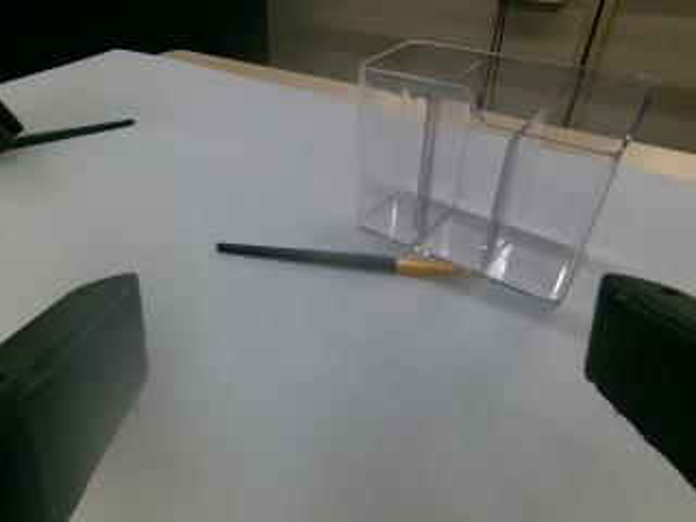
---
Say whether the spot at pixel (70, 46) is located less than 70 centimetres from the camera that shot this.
no
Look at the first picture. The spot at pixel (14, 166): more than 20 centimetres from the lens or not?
yes
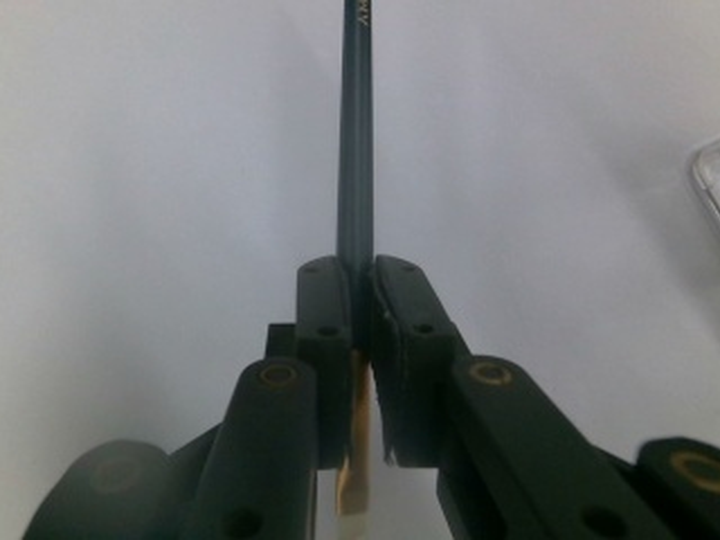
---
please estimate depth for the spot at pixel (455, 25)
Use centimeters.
~17.8 centimetres
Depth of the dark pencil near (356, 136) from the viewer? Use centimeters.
~10.6 centimetres
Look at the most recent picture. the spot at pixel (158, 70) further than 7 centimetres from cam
yes
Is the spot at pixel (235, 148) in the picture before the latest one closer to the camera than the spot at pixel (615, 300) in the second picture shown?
no
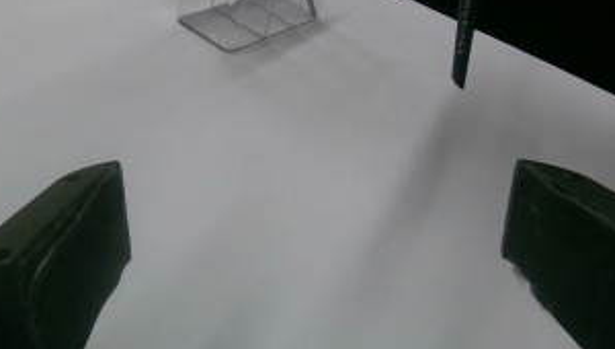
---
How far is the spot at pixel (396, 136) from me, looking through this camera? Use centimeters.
~31.1 centimetres
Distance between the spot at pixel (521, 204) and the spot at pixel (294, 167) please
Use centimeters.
~17.4 centimetres
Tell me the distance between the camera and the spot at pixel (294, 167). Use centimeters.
~25.7 centimetres
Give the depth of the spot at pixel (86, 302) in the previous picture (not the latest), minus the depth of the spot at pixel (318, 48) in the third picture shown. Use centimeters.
-20.5 centimetres
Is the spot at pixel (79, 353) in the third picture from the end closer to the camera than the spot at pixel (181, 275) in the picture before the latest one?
yes
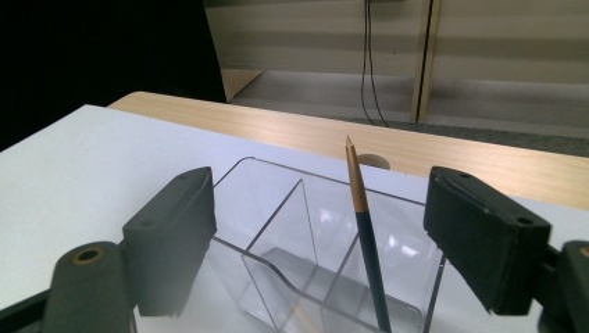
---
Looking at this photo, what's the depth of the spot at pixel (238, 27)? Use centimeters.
~159.7 centimetres
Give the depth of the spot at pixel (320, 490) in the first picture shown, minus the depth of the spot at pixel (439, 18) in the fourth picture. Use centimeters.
-100.8 centimetres
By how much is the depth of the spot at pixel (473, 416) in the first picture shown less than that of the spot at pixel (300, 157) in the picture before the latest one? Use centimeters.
6.9 centimetres
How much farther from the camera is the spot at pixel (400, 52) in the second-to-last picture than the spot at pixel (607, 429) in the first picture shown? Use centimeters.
21.6 centimetres
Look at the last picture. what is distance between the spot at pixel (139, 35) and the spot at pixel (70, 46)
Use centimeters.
~27.4 centimetres
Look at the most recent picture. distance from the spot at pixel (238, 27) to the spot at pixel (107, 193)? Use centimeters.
~146.4 centimetres
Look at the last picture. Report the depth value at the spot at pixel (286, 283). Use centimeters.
~13.8 centimetres
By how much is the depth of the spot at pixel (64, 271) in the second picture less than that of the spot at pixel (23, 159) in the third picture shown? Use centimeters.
3.8 centimetres
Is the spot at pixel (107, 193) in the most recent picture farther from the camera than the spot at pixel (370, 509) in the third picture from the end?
yes
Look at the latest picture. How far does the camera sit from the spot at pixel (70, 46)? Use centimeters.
~100.8 centimetres
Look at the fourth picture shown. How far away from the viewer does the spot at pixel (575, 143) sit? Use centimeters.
~124.6 centimetres
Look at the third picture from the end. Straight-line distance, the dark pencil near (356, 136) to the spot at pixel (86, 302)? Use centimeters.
~11.9 centimetres
